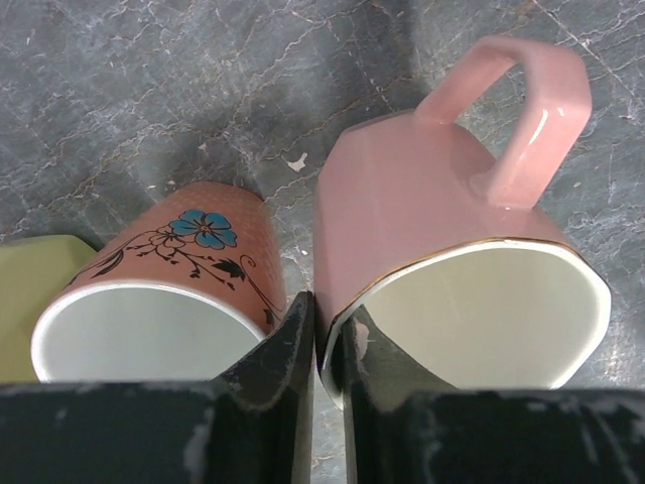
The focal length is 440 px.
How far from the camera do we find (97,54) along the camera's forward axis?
0.623ft

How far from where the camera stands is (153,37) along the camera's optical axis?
0.186m

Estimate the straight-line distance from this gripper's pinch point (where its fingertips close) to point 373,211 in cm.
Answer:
4.2

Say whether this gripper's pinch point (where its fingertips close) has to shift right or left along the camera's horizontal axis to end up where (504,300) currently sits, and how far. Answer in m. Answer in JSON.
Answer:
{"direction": "right", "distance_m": 0.061}

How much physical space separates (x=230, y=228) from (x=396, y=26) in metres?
0.110

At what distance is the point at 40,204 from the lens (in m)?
0.228

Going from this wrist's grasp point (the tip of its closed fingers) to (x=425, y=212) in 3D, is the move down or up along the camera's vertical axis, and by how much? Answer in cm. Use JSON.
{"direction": "up", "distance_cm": 2.7}

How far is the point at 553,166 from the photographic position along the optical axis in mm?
98

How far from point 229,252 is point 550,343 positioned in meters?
0.109

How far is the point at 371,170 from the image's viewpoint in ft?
0.438

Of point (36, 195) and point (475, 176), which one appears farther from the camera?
point (36, 195)

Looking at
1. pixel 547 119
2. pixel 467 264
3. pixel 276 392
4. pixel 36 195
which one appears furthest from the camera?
pixel 36 195

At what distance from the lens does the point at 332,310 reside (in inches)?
4.39

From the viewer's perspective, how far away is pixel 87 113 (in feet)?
0.667

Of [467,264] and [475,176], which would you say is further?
[467,264]

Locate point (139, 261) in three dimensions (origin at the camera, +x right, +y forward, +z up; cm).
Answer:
(-5.6, 13.4, -0.6)

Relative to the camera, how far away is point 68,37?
18.7 centimetres

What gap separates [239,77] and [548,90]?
140 mm

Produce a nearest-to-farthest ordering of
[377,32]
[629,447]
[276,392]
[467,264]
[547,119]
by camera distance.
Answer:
[629,447] < [276,392] < [547,119] < [467,264] < [377,32]

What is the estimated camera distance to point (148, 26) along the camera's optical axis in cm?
18.4

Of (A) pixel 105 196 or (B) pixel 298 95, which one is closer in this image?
(B) pixel 298 95

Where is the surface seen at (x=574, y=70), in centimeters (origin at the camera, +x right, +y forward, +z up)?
(5.5, 9.3, 3.8)

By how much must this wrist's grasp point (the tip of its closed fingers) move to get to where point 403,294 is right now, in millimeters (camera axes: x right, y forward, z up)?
(28, 14, -1)

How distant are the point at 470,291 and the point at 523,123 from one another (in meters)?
0.079

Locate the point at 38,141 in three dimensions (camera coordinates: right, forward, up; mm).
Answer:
(-135, 211, 48)

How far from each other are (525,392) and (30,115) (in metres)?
0.238

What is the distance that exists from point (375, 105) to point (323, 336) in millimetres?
125
